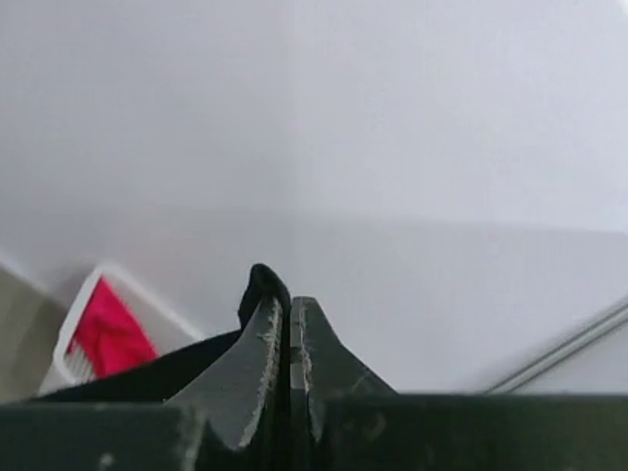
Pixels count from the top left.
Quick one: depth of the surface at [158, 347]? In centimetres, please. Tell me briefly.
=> Roughly 101.6 centimeters.
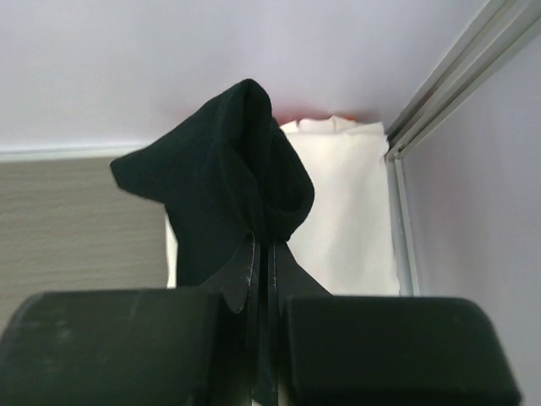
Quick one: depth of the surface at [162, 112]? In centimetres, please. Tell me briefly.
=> Roughly 35.8 centimeters.
